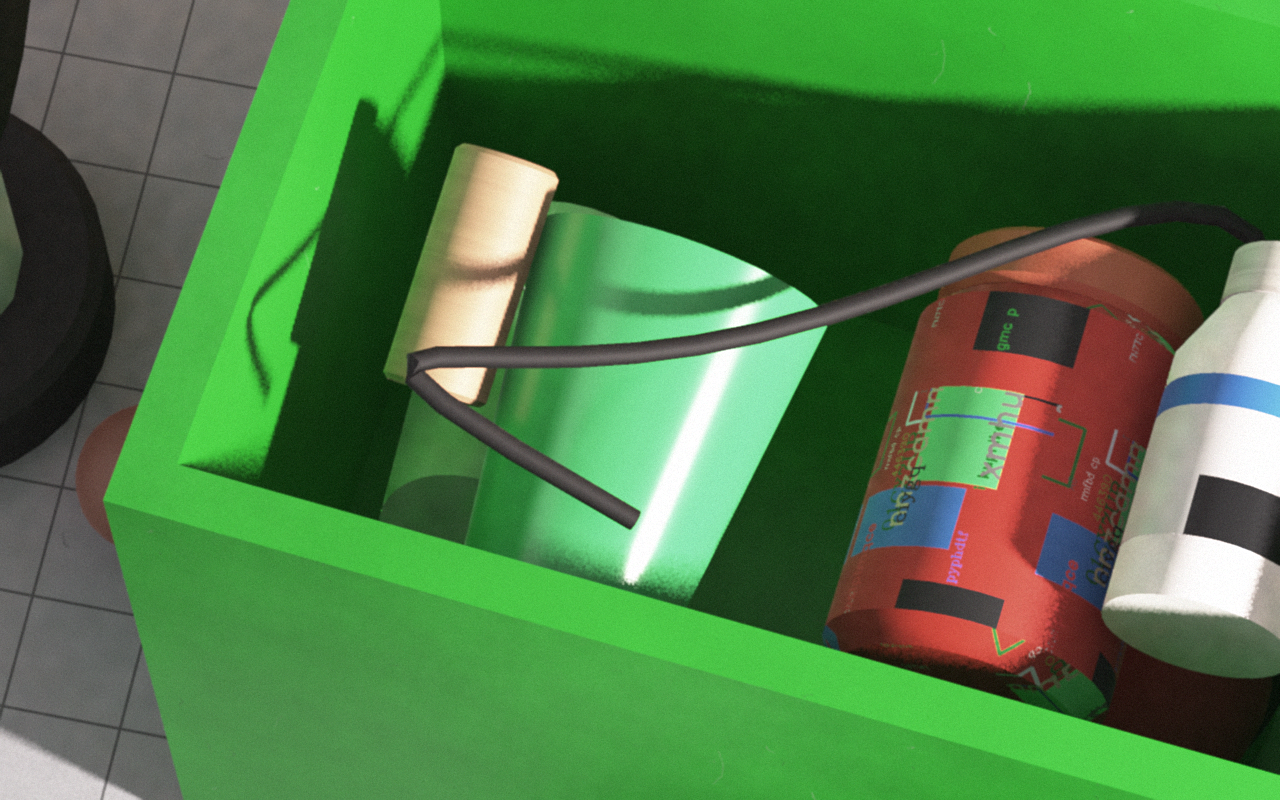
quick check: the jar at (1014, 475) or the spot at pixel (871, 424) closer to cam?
The jar at (1014, 475).
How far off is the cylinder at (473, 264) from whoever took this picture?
44.8 in.
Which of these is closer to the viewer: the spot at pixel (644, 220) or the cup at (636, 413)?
The cup at (636, 413).
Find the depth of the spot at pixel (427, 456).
46.6 in.
